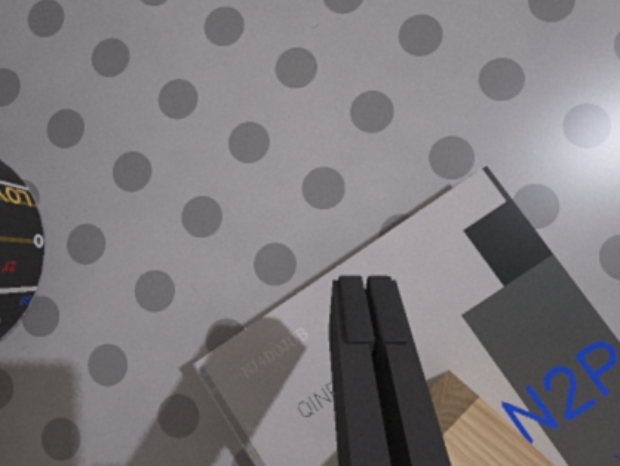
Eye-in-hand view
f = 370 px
What's the camera depth reading for the book at (475, 331)? A rough figure will do.
approx. 12 cm
Work out how far pixel (251, 269) is from the book at (475, 331). A rough figure will do.
approx. 8 cm
For this image, determine the depth of pixel (233, 306). A rough figure will do.
approx. 14 cm
Under 20 cm from the camera, pixel (251, 269)? (yes/no)
yes
What distance separates pixel (186, 103) from the camera? A rough figure will do.
approx. 15 cm
What depth would a depth sensor at the camera report for pixel (33, 353)? A rough figure will do.
approx. 14 cm
